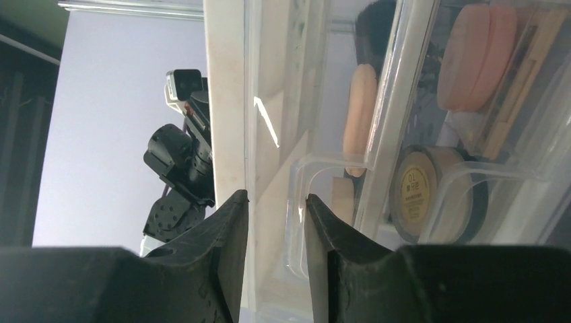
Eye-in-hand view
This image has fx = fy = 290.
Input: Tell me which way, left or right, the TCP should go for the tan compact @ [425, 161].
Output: Right, judging by the image.
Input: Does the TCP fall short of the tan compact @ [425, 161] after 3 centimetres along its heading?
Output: yes
